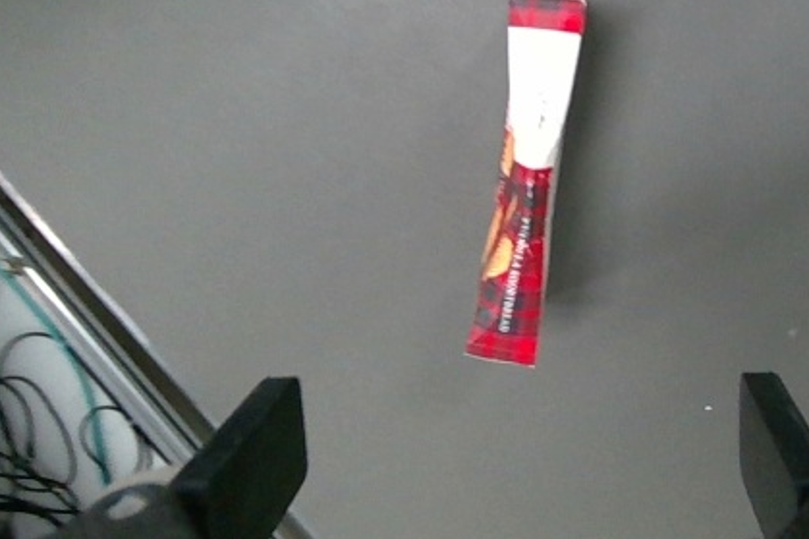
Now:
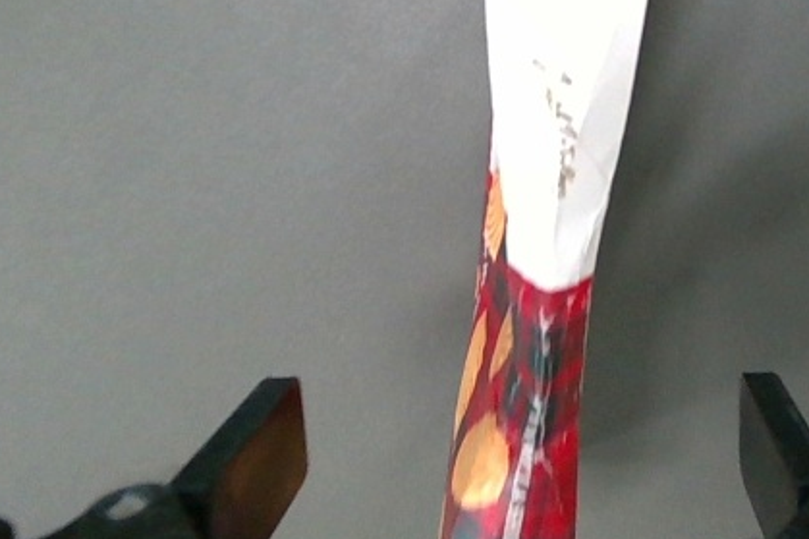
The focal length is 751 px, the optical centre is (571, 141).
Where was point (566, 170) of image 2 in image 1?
[542, 117]
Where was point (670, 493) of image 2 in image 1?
[605, 325]
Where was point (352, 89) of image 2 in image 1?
[432, 83]
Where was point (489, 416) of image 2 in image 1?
[504, 235]
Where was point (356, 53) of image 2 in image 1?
[435, 63]
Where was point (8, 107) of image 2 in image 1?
[240, 87]
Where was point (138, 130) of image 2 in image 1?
[311, 102]
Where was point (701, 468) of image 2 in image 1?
[623, 310]
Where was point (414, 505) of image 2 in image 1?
[455, 328]
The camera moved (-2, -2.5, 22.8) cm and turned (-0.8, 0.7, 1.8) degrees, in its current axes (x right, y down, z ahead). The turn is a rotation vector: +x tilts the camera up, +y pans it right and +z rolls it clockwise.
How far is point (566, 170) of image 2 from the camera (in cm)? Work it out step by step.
In image 1: (542, 117)
Lens distortion: small
With the camera's turn undone = (542, 117) rotated by (0.8, -0.7, -1.8) degrees = (532, 108)
Parallax in y = 108 - 170 = -62 px
Pixels from centre = 108 - 141 = -33 px
Depth = (focal length * move down - pixels from centre * move ahead) / parallax = (751 * (-2.5) - (-33) * 22.8) / (-62) = (-1877.5 - (-752.4)) / (-62) = -1125.1 / (-62) = 18.1 cm
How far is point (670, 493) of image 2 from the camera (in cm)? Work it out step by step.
In image 1: (605, 325)
Lens distortion: small
With the camera's turn undone = (605, 325) rotated by (0.8, -0.7, -1.8) degrees = (601, 313)
Parallax in y = 313 - 493 = -180 px
Pixels from centre = 313 - 141 = 172 px
Depth = (focal length * move down - pixels from centre * move ahead) / parallax = (751 * (-2.5) - 172 * 22.8) / (-180) = (-1877.5 - 3921.6) / (-180) = -5799.1 / (-180) = 32.2 cm
